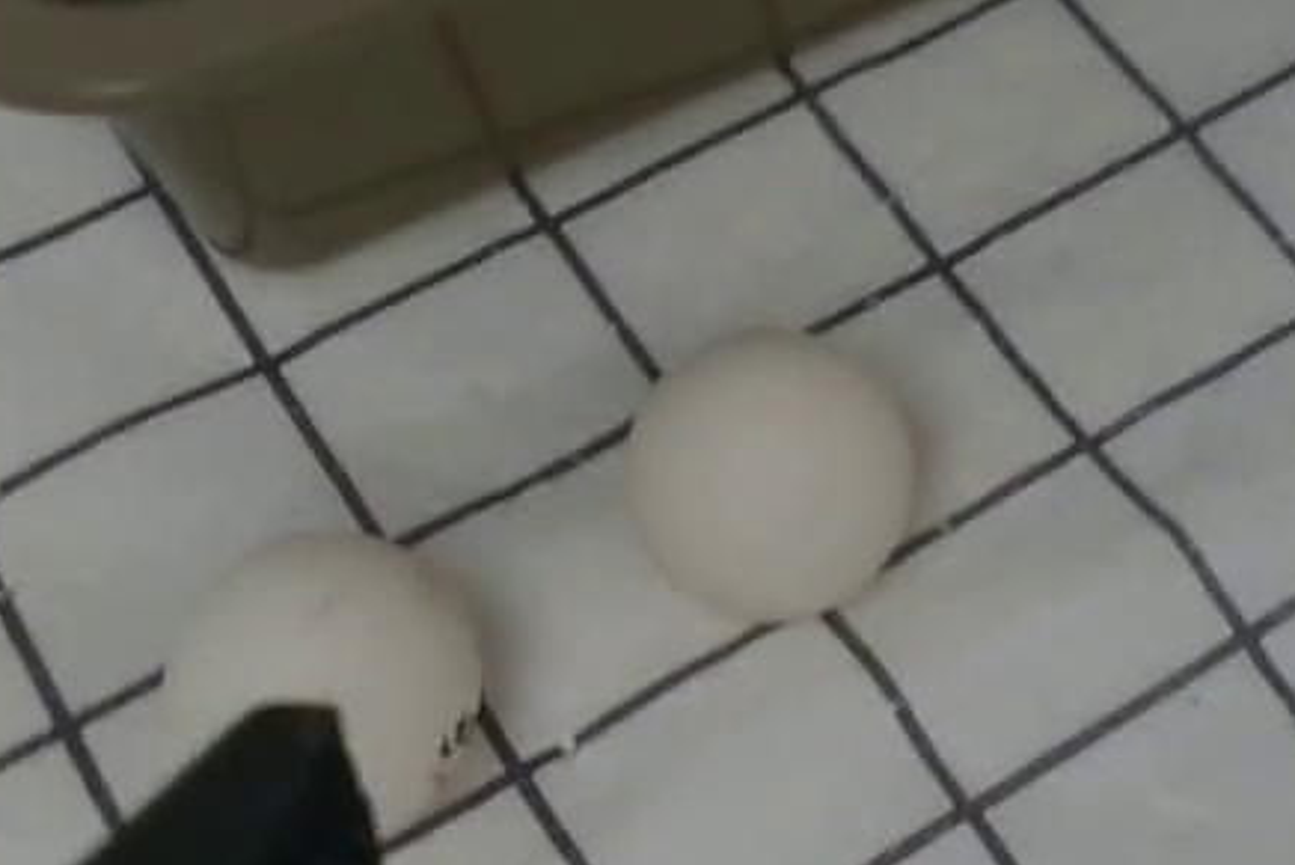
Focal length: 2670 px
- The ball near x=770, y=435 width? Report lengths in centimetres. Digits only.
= 4.0
